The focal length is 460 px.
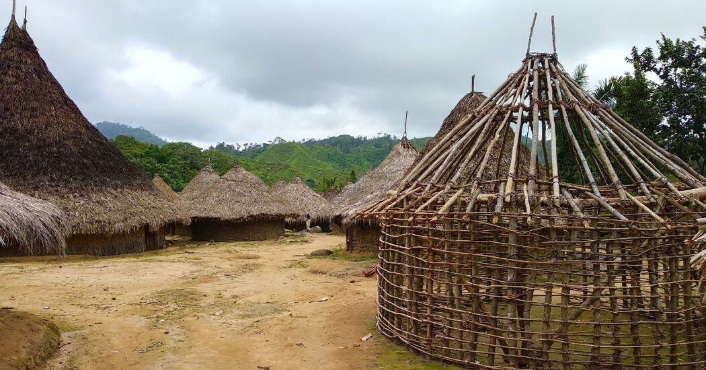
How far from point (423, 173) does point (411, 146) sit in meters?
13.1

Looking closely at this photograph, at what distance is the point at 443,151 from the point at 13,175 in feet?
43.3

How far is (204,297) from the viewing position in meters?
8.88

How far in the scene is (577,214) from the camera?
4609mm

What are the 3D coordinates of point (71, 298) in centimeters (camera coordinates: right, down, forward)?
(-508, 204, 834)

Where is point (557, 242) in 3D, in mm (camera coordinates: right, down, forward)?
(2001, 562, 4516)

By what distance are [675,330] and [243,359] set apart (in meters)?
4.71

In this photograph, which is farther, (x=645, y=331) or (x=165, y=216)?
(x=165, y=216)

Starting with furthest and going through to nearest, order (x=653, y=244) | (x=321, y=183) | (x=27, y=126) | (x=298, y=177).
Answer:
(x=321, y=183), (x=298, y=177), (x=27, y=126), (x=653, y=244)

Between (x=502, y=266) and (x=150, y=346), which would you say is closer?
(x=502, y=266)

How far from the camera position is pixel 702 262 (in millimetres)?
4129

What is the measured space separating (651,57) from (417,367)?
1195 cm

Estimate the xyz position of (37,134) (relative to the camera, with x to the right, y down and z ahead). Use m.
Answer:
(-10.08, -1.62, 14.78)

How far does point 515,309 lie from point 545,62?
391 cm

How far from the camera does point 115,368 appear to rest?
17.0ft

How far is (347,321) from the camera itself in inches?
275

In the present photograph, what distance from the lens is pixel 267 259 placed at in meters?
14.7

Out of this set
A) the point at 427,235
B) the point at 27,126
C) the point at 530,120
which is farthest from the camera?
the point at 27,126

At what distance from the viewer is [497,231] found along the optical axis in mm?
4969

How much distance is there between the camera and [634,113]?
41.1 ft

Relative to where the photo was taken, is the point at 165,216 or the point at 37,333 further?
the point at 165,216

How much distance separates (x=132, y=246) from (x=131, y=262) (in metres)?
2.54

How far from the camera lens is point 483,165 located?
5.95m
